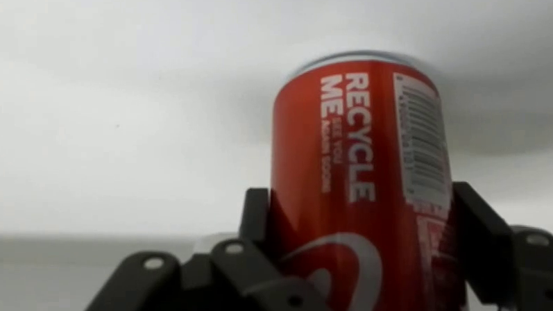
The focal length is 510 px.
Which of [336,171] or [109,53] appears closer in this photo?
[336,171]

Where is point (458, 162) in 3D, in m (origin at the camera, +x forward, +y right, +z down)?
(0.215, 0.076, 0.003)

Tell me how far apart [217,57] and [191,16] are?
0.063 feet

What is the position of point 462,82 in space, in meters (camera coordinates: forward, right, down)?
(0.167, 0.060, -0.023)

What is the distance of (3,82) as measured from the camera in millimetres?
189

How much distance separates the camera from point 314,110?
15.0 cm

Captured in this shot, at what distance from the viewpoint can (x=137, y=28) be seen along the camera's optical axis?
0.511ft

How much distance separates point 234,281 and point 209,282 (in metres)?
0.011

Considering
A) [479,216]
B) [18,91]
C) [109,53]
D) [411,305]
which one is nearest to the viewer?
[411,305]

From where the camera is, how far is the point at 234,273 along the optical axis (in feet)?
0.368

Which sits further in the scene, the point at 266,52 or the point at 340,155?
the point at 266,52

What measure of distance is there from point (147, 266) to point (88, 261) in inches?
13.04

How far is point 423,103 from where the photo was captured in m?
0.153

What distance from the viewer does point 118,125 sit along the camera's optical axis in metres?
0.211

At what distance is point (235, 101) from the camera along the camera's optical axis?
0.188 metres

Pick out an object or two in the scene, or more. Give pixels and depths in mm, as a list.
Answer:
- shelf [57,142]: 231 mm

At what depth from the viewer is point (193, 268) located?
12.2cm

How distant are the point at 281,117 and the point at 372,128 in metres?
0.031
